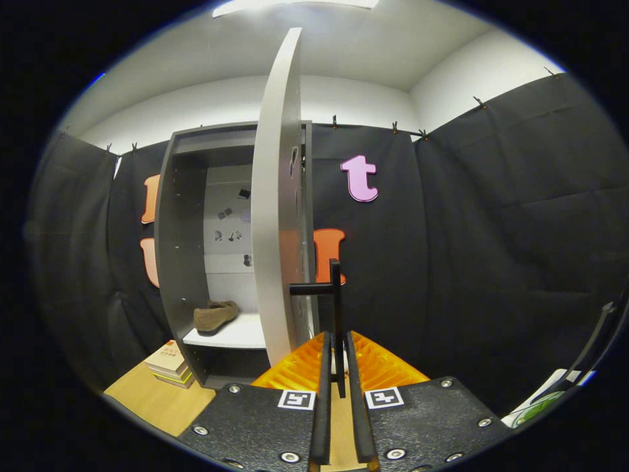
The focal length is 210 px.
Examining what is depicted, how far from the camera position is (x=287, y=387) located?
0.247ft

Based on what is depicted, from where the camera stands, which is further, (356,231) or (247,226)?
(356,231)

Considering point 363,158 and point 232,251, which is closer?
point 232,251

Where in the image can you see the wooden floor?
(157, 400)

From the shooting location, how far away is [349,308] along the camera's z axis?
3.152ft

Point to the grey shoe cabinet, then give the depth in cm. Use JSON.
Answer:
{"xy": [180, 216], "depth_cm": 54.3}

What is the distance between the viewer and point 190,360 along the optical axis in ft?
1.416

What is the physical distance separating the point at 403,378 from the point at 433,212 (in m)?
1.100

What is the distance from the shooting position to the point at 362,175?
103.5 centimetres

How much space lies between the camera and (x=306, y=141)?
47.2 cm

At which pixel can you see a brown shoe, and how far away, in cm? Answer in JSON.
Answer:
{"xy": [215, 315], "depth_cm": 52.2}

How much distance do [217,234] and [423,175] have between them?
3.535 feet

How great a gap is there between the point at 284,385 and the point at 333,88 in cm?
164.7

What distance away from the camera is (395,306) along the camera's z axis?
3.162 feet

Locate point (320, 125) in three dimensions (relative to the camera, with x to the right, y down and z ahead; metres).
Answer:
(0.017, -0.708, 1.052)

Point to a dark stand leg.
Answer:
(596, 341)

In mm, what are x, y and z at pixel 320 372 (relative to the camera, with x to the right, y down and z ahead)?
(1, 79, 88)

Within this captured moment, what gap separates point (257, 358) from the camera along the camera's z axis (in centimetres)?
63.2

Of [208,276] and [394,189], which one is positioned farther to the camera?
[394,189]

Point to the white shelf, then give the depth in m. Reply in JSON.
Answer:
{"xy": [236, 335], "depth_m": 0.497}

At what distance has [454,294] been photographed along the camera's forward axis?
2.787 feet

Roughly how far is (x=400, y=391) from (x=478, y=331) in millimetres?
1049
